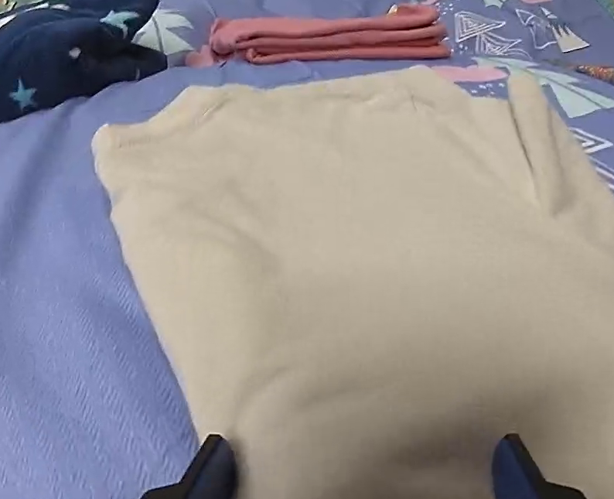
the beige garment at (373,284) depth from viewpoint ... 16.0 cm
